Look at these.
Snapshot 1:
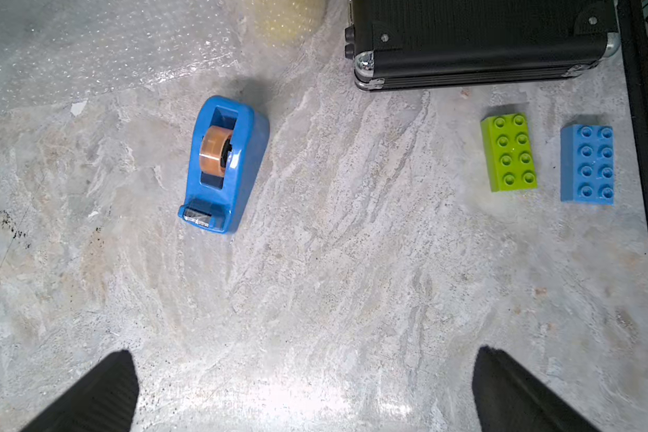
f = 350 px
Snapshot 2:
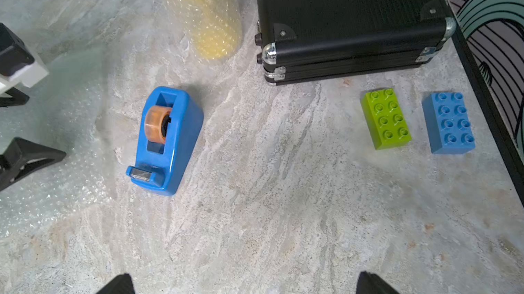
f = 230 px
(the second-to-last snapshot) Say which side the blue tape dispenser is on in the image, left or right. left
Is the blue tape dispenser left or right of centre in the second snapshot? left
